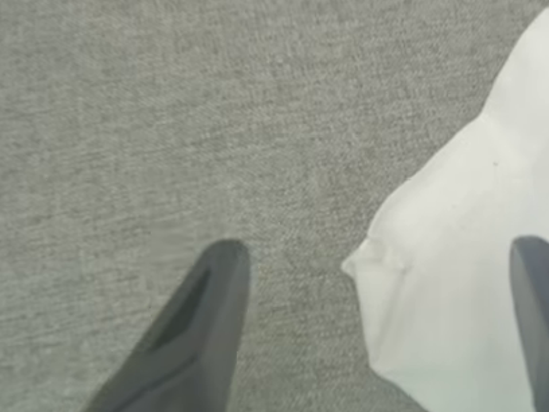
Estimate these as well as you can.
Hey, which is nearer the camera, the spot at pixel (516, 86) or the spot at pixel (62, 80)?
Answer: Looks like the spot at pixel (516, 86).
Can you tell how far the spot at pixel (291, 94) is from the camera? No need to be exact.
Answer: Estimated at 16 centimetres.
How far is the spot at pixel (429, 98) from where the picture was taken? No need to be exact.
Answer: 16 centimetres or so.
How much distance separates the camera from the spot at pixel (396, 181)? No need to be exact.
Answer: The depth is 15 centimetres.
